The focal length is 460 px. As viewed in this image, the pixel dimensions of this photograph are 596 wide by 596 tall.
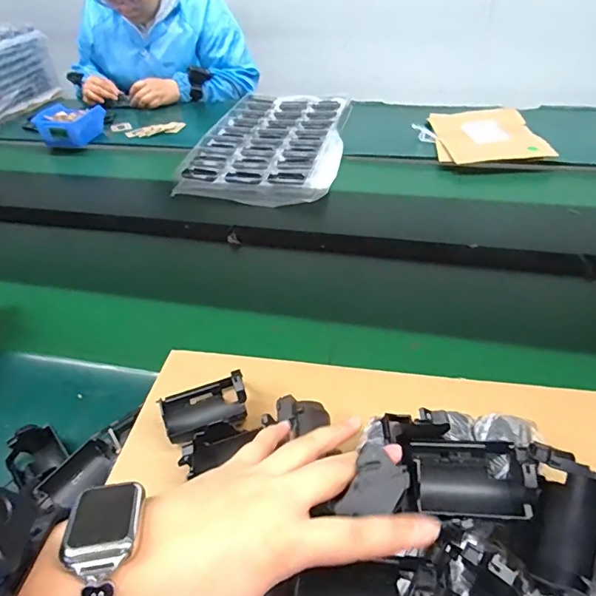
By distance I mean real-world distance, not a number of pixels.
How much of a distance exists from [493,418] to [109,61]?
159.2cm

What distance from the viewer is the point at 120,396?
0.545m

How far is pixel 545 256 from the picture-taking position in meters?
0.718

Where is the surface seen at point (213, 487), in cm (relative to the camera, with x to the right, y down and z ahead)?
(-4.6, 10.3, 25.2)

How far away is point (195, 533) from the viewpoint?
21.9 centimetres

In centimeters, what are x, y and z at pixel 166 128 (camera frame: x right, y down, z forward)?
(-34.4, -44.3, 120.9)

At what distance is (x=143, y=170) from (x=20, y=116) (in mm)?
503

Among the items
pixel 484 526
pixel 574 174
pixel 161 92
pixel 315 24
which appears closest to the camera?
pixel 484 526

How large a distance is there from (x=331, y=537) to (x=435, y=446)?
0.127 m

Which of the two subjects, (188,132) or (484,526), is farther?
(188,132)

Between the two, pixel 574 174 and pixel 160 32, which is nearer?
pixel 574 174

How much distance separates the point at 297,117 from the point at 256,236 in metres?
0.518

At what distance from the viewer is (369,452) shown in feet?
0.858

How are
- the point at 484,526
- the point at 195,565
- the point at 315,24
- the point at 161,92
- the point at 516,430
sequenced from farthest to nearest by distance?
the point at 315,24, the point at 161,92, the point at 516,430, the point at 484,526, the point at 195,565

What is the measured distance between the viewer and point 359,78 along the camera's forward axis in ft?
8.804

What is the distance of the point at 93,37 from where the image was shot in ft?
4.686

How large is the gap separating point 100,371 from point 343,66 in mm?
2573

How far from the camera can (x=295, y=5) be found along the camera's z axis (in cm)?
242.7

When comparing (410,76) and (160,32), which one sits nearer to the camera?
(160,32)

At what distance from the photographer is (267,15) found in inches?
96.58

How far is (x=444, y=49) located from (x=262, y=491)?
9.090ft

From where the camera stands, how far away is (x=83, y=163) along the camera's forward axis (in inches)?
47.23

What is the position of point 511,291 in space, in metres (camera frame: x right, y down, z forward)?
(0.324, -0.010, 0.703)
